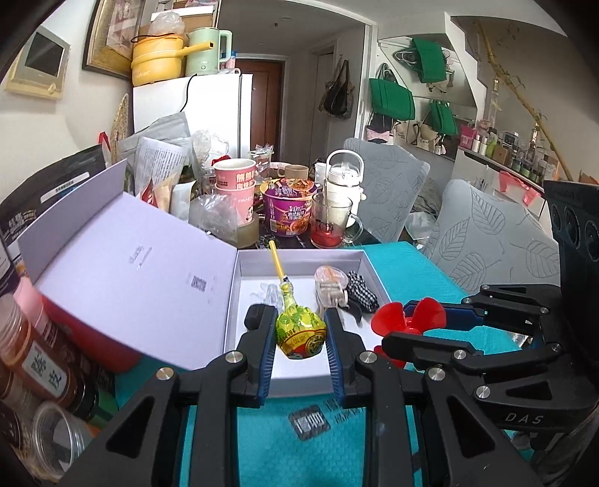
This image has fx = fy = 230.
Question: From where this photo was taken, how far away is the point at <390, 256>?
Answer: 47 cm

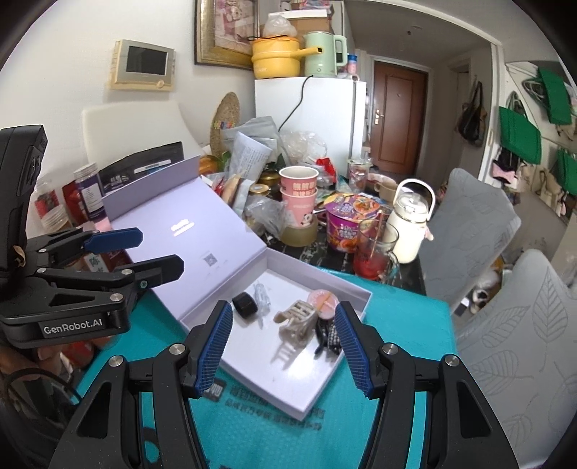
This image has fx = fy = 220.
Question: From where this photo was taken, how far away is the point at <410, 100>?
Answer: 257 cm

